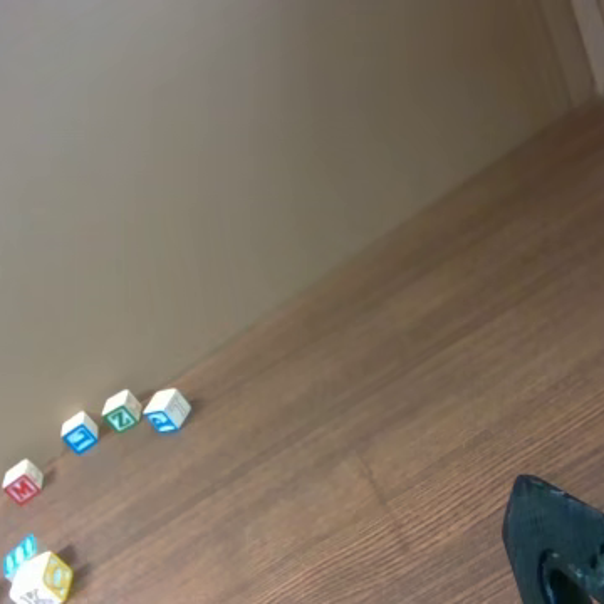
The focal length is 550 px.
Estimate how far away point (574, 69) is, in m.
0.646
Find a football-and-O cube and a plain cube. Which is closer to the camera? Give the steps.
Football-and-O cube: pixel (44, 572), depth ≈ 41.4 cm
Plain cube: pixel (78, 428), depth ≈ 61.7 cm
Depths: 41.4 < 61.7
Closer to the camera: football-and-O cube
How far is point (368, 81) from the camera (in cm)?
60.6
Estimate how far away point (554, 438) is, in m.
0.299
